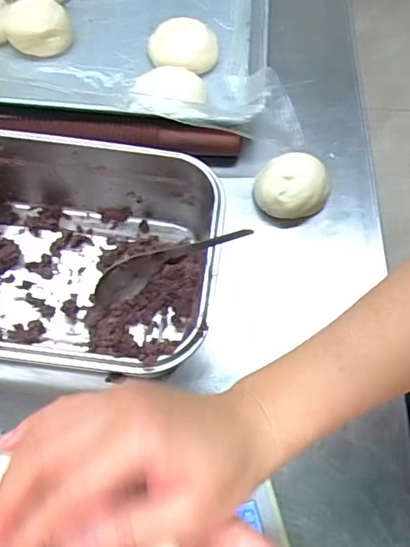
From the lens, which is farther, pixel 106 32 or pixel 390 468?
pixel 106 32

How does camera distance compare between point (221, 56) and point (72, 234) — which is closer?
point (72, 234)

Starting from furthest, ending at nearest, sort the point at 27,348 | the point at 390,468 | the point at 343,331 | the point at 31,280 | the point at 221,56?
the point at 221,56 > the point at 31,280 > the point at 390,468 > the point at 27,348 > the point at 343,331

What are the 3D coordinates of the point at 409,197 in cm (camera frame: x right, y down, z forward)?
(64.5, -23.9, 162.2)

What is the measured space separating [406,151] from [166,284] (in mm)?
1511

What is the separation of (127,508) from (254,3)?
0.651 meters

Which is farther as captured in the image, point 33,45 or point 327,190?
point 33,45

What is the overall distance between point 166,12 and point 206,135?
246mm

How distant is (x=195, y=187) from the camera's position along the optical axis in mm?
468

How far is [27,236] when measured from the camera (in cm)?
51.1

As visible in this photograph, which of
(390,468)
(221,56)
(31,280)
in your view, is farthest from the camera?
(221,56)

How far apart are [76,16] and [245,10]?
0.224m

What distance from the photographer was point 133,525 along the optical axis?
217 millimetres

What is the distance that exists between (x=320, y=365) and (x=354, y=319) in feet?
0.130

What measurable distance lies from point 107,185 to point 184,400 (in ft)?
0.950

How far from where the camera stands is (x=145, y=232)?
51.6 centimetres

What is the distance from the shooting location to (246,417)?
26.0 cm

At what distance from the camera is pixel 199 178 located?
17.77 inches

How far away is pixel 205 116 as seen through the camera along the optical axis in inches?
20.19

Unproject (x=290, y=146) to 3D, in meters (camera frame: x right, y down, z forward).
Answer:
(0.090, -0.135, 0.543)

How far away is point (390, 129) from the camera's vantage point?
1.782 meters

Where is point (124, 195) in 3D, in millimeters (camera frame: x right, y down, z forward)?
(-79, -76, 498)

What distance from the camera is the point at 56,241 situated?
1.644 ft
